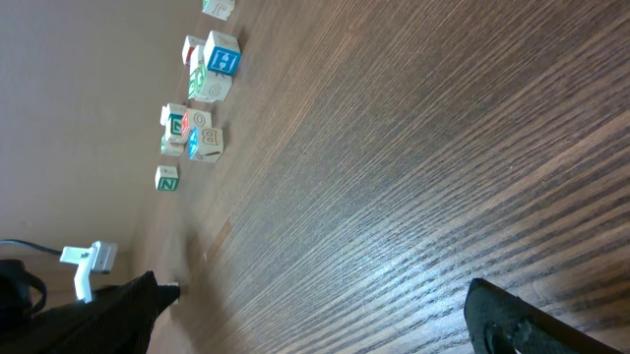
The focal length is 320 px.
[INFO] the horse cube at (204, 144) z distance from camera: 34.6 cm
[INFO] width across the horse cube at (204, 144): 3.6 cm
